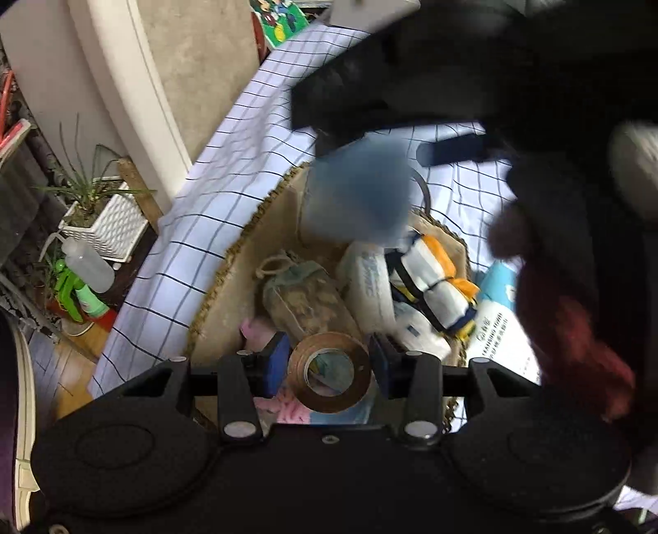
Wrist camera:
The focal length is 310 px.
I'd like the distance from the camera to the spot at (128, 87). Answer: It's roughly 289 mm from the lens.
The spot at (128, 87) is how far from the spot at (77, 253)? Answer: Straight line: 289 mm.
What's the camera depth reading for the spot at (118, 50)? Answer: It's about 242 mm away.
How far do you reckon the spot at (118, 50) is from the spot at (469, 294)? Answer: ~478 mm
